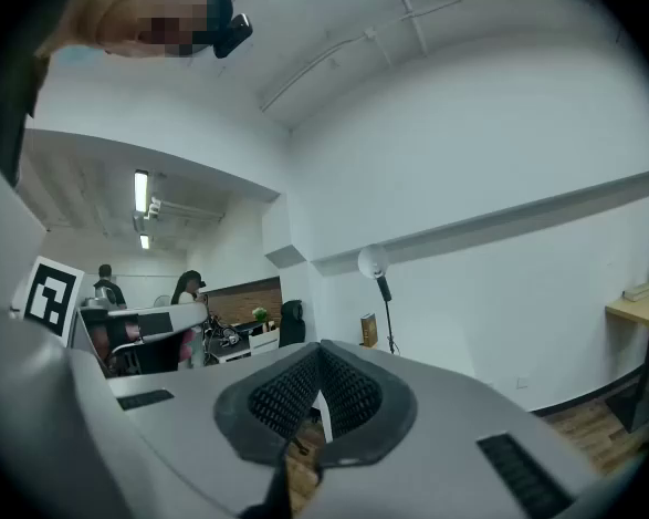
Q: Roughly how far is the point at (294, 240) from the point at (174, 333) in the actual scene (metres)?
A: 1.26
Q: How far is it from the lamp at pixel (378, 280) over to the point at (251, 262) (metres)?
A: 1.85
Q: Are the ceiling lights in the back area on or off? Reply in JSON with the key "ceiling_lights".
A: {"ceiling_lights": "on"}
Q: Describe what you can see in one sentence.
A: I see an office-like room with white walls, a pale curved surface below my dark gripper, a lamp with a round white head, a black-and-white square marker, and people in the background and at the top edge.
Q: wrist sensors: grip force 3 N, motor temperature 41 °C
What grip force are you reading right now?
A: 3 N
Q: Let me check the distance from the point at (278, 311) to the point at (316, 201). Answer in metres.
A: 1.33
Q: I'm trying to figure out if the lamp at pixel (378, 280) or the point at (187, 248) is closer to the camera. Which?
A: lamp at pixel (378, 280)
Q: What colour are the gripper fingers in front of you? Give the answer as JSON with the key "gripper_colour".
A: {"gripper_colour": "black"}
